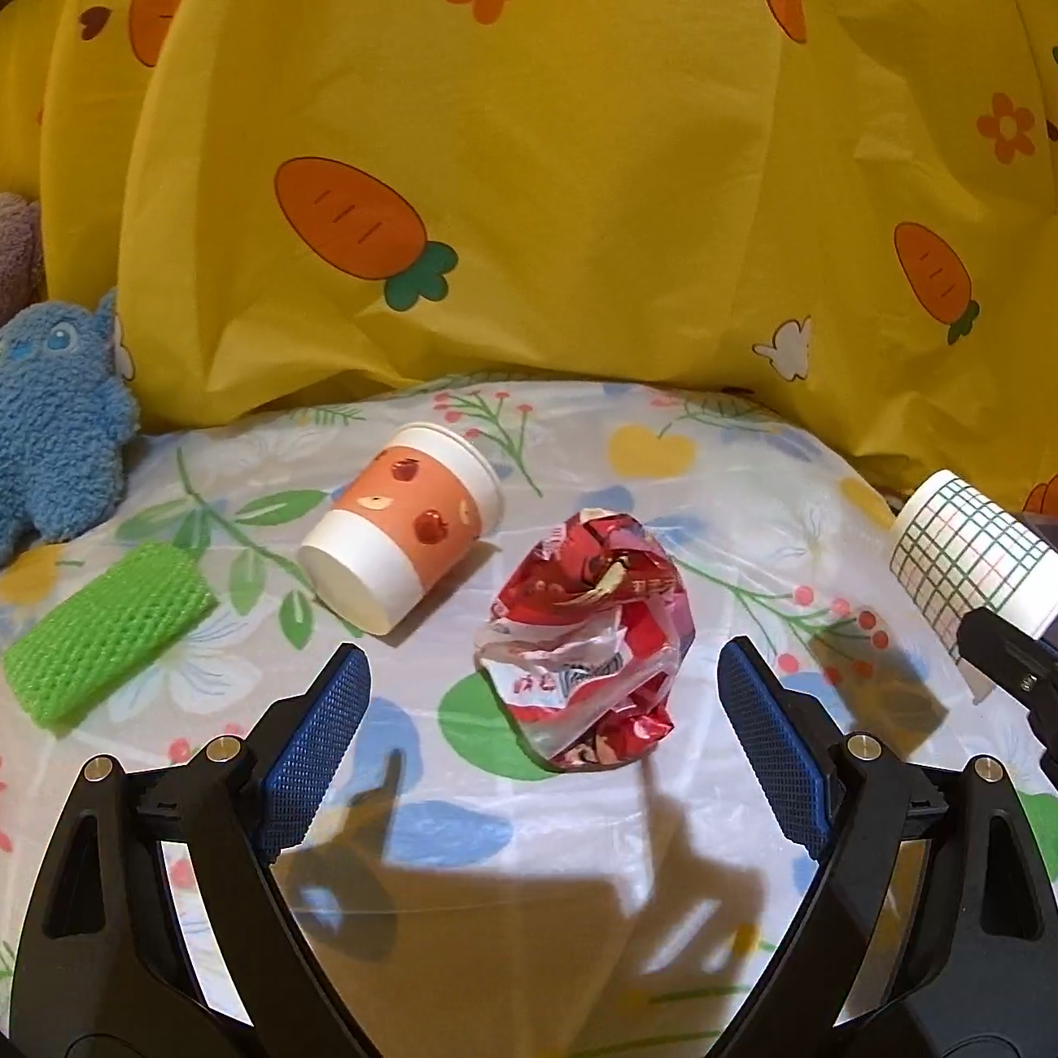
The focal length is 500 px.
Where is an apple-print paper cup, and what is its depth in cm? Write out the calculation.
Location: (426, 497)
Edge pixels: (355, 480), (446, 572)
Size in pixels = sqrt((446 - 355)^2 + (572 - 480)^2) = 129 px
True size ≈ 5.6 cm
Depth = focal length * true size / size in pixels = 500 * 5.6 / 129 = 21.7 cm
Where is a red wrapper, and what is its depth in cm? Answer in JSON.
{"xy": [588, 633], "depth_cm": 16.5}
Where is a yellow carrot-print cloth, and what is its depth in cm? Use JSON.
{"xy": [344, 222], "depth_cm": 30.6}
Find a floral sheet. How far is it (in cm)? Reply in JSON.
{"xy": [534, 912], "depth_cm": 12.2}
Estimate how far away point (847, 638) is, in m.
0.224
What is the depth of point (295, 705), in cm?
8.5
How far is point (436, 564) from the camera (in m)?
0.205
